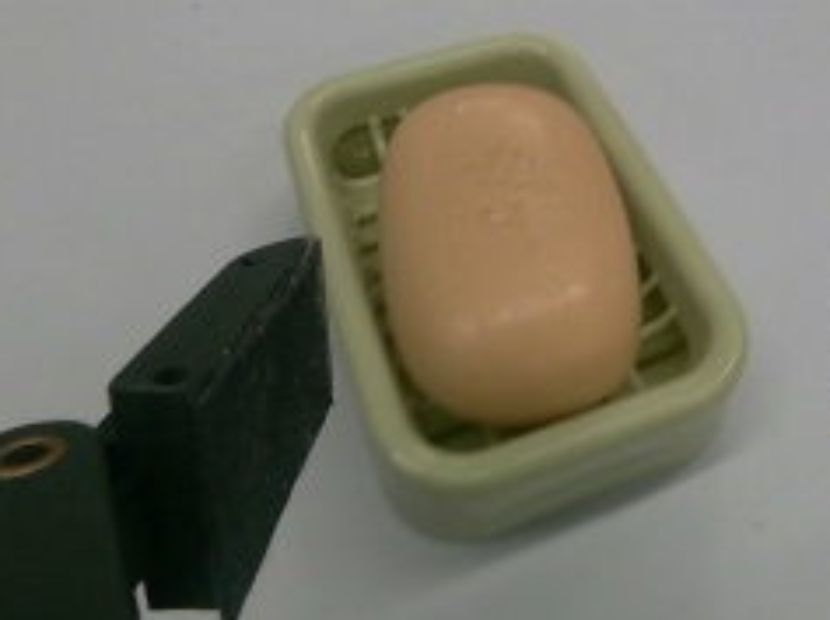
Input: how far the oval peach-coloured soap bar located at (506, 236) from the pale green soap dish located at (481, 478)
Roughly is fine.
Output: 5 centimeters
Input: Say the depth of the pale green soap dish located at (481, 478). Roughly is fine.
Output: 15 centimeters
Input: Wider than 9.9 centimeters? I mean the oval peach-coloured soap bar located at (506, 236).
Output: No
